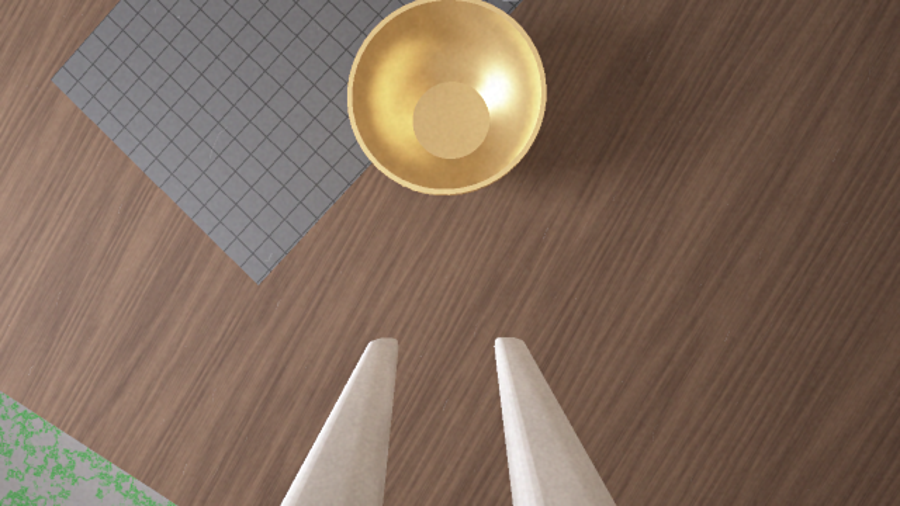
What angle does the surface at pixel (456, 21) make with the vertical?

18 deg

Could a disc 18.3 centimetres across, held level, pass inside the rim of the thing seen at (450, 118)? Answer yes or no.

no

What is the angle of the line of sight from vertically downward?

4 deg

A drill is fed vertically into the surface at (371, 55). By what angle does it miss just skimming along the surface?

8 deg

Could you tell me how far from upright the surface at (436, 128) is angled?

90 deg

